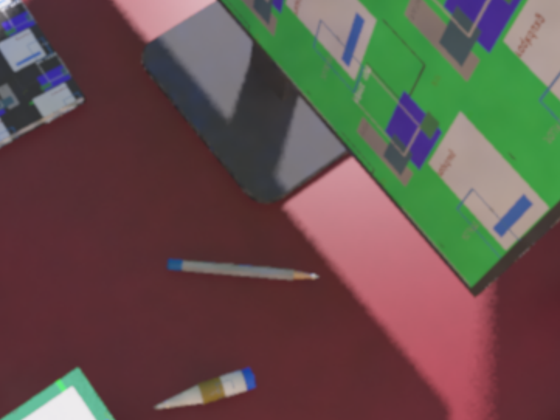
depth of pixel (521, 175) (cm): 67.1
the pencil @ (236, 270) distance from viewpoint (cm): 90.0
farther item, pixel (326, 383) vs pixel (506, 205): pixel (326, 383)
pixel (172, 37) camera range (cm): 98.6
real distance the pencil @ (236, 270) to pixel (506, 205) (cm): 28.8
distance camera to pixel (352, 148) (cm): 87.1
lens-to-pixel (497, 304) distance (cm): 92.5
